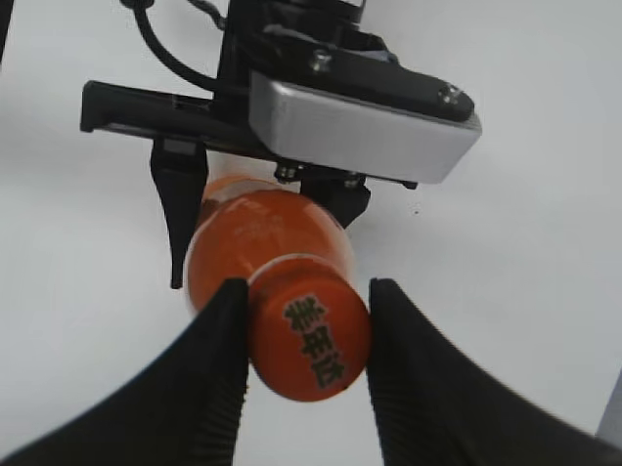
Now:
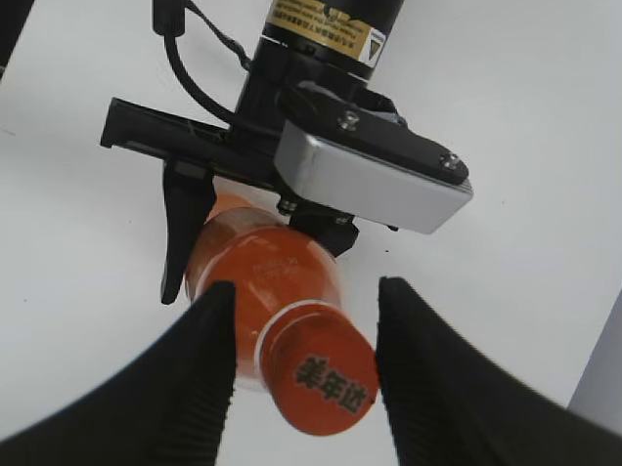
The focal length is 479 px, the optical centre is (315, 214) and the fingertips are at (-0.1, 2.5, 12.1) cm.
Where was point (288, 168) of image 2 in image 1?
[263, 124]
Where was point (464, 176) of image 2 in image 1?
[468, 109]
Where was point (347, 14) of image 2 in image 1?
out of view
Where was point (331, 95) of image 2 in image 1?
[303, 37]
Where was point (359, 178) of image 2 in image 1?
[343, 129]
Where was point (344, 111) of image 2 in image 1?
[314, 50]
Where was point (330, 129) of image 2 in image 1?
[299, 73]
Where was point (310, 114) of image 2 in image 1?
[274, 59]
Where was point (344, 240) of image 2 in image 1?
[355, 205]
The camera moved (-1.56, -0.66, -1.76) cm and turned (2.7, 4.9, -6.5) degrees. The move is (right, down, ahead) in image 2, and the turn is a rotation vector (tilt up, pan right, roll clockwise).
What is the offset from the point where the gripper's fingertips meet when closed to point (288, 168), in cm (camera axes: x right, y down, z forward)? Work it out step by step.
In image 1: (263, 124)
Lens distortion: small
Corrected for the turn = (263, 124) rotated by (-2.7, -4.9, 6.5) degrees = (231, 139)
Shift in x = 231 − 288 = -57 px
Pixels from centre = 231 − 315 = -84 px
Depth = (focal length × move right − pixels from centre × move ahead) / shift = (479 × (-1.56) − (-84) × (-1.76)) / (-57) = (-747.24 − 147.84) / (-57) = -895.08 / (-57) = 15.7 cm
Right of the camera = (x − centre x) × depth / focal length = (288 − 315) × 15.7 / 479 = -0.9 cm
Down from the camera = (y − centre y) × depth / focal length = (168 − 214) × 15.7 / 479 = -1.5 cm
From the fingertips = (right, down, depth) − fingertips = (-0.9, -1.5, 15.7) − (-0.1, 2.5, 12.1) = (-0.8, -4.0, 3.6) cm
Between the fingers? no
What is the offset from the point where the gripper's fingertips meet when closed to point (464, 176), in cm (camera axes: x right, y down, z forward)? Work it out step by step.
In image 1: (468, 109)
Lens distortion: small
Corrected for the turn = (468, 109) rotated by (-2.7, -4.9, 6.5) degrees = (432, 150)
Shift in x = 432 − 464 = -32 px
Pixels from centre = 432 − 315 = 117 px
Depth = (focal length × move right − pixels from centre × move ahead) / shift = (479 × (-1.56) − 117 × (-1.76)) / (-32) = (-747.24 − (-205.92)) / (-32) = -541.32 / (-32) = 16.9 cm
Right of the camera = (x − centre x) × depth / focal length = (464 − 315) × 16.9 / 479 = 5.3 cm
Down from the camera = (y − centre y) × depth / focal length = (176 − 214) × 16.9 / 479 = -1.3 cm
From the fingertips = (right, down, depth) − fingertips = (5.3, -1.3, 16.9) − (-0.1, 2.5, 12.1) = (5.4, -3.8, 4.8) cm
Between the fingers? no
